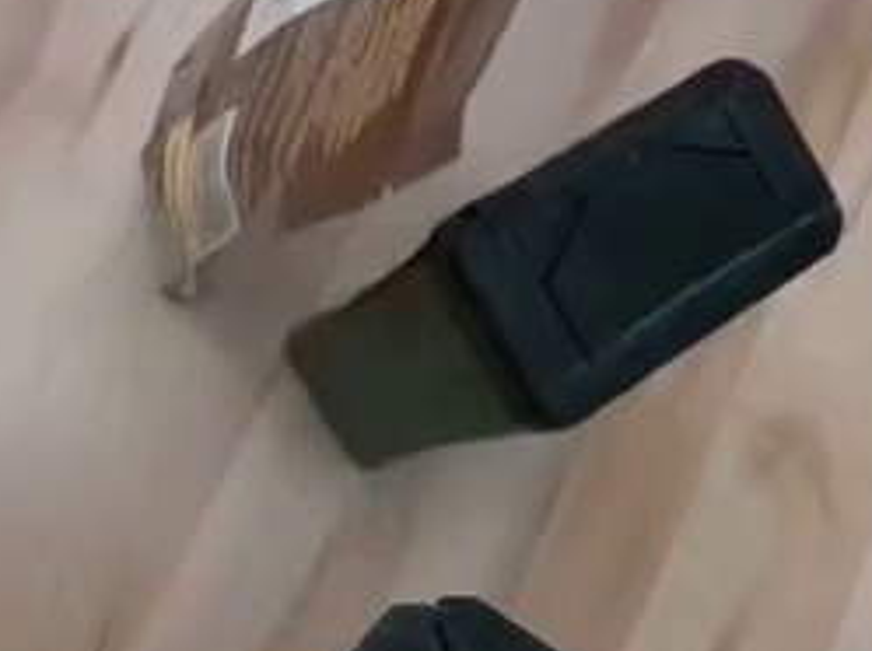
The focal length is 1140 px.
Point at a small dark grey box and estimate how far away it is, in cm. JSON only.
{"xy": [569, 271], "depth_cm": 14.6}
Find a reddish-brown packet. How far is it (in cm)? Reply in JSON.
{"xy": [362, 1], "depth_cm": 13.7}
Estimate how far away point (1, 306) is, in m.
0.208
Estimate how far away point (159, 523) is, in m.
0.212
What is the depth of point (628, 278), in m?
0.148
